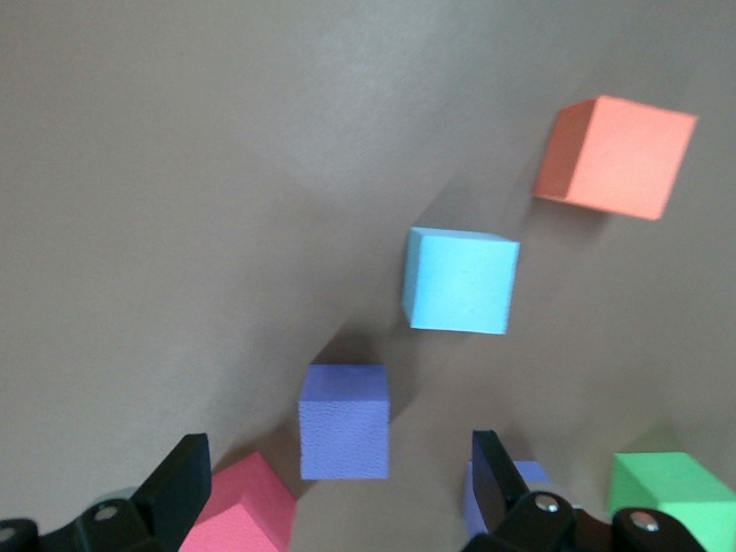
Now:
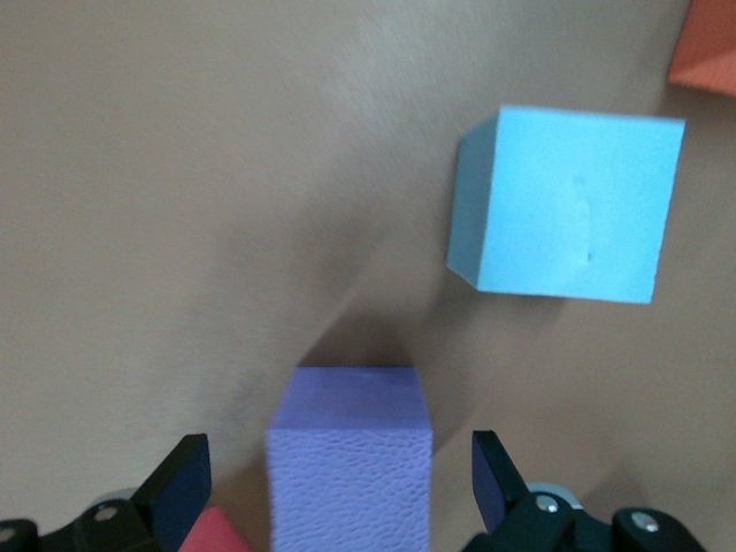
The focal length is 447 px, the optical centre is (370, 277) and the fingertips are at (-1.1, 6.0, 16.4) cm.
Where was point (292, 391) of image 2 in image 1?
[309, 379]
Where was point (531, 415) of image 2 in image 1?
[455, 394]
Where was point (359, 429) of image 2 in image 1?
[349, 401]
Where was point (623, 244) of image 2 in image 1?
[488, 304]
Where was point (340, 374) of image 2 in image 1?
[338, 369]
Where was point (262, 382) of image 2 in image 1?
[289, 373]
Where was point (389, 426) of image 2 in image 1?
[366, 399]
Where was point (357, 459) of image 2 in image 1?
[348, 417]
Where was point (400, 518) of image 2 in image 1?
[371, 449]
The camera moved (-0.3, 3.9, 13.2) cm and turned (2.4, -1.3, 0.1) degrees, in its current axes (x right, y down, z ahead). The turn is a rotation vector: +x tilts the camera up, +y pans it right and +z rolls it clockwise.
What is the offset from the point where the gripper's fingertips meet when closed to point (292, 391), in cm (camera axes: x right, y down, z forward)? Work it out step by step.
In image 1: (309, 379)
Lens distortion: small
Corrected for the turn = (309, 379) rotated by (-2.4, 1.3, -0.1) degrees = (319, 399)
Shift in x = 319 - 292 = 27 px
Pixels from centre = 319 - 370 = -51 px
Depth = (focal length * move right - pixels from centre * move ahead) / shift = (447 * (-0.3) - (-51) * 13.2) / 27 = (-134.1 - (-673.2)) / 27 = 539.1 / 27 = 20.0 cm
Right of the camera = (x - centre x) * depth / focal length = (292 - 370) * 20.0 / 447 = -3.5 cm
Down from the camera = (y - centre y) * depth / focal length = (391 - 277) * 20.0 / 447 = 5.1 cm
From the fingertips = (right, down, depth) - fingertips = (-3.5, 5.1, 20.0) - (-1.1, 6.0, 16.4) = (-2.4, -0.9, 3.6) cm
Would the fingertips close on that exact spot? no
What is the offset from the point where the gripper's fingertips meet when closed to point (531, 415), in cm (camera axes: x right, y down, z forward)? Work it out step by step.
In image 1: (455, 394)
Lens distortion: small
Corrected for the turn = (455, 394) rotated by (-2.4, 1.3, -0.1) degrees = (467, 415)
Shift in x = 467 - 531 = -64 px
Pixels from centre = 467 - 370 = 97 px
Depth = (focal length * move right - pixels from centre * move ahead) / shift = (447 * (-0.3) - 97 * 13.2) / (-64) = (-134.1 - 1280.4) / (-64) = -1414.5 / (-64) = 22.1 cm
Right of the camera = (x - centre x) * depth / focal length = (531 - 370) * 22.1 / 447 = 8.0 cm
Down from the camera = (y - centre y) * depth / focal length = (415 - 277) * 22.1 / 447 = 6.8 cm
From the fingertips = (right, down, depth) - fingertips = (8.0, 6.8, 22.1) - (-1.1, 6.0, 16.4) = (9.1, 0.8, 5.7) cm
Would the fingertips close on that exact spot? no
